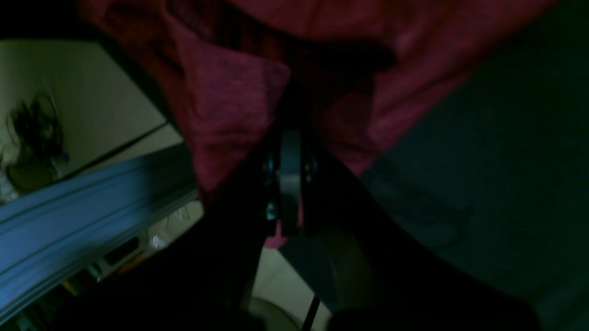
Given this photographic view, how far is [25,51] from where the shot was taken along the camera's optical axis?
1285 mm

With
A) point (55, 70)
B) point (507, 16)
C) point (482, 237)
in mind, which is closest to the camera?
point (507, 16)

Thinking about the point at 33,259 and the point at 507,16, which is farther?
the point at 33,259

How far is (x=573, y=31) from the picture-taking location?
10.2 centimetres

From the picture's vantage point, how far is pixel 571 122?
114 millimetres

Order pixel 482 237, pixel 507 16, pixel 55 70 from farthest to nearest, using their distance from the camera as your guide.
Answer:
pixel 55 70, pixel 482 237, pixel 507 16

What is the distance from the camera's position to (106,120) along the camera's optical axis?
4.120 ft

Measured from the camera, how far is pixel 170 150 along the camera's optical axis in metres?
0.268

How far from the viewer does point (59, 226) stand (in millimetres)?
173

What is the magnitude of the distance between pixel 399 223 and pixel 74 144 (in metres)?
1.817

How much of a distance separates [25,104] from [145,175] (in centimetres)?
190.2

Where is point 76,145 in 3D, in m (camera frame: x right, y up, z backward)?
(-1.233, 0.115, -1.406)

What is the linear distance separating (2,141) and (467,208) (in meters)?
2.422

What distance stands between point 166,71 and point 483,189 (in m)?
0.195

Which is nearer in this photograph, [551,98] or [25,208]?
[551,98]

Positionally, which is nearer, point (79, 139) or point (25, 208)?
point (25, 208)

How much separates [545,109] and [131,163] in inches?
11.39

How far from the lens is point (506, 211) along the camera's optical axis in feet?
0.451

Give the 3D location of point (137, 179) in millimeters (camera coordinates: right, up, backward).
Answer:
(-142, -13, -227)

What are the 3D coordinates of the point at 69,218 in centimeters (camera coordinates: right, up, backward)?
(-16.1, -3.7, -17.9)

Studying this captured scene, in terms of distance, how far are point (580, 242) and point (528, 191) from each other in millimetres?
39

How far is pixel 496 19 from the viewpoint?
10.6cm

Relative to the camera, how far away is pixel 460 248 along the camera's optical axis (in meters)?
0.154
